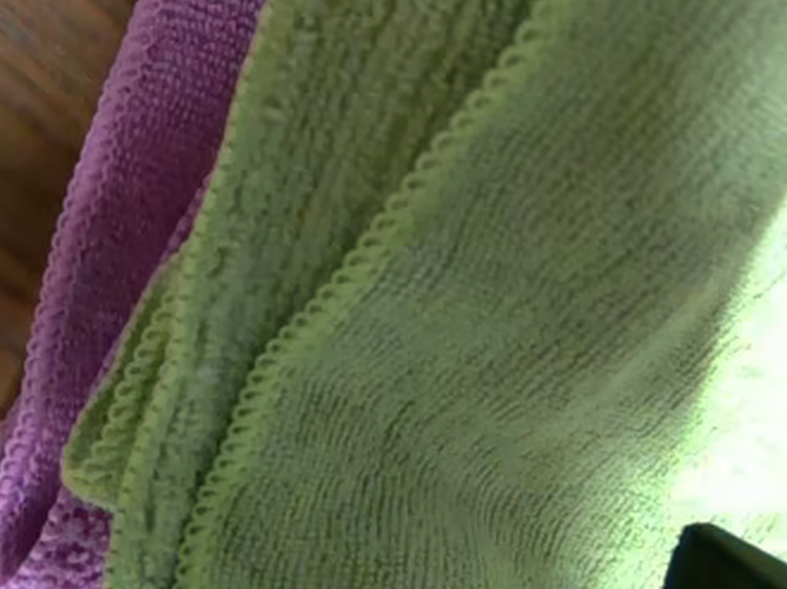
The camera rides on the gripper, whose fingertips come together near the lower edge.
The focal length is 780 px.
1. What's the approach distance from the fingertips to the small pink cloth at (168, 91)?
approximately 5.0 cm
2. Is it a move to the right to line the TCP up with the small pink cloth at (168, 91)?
no
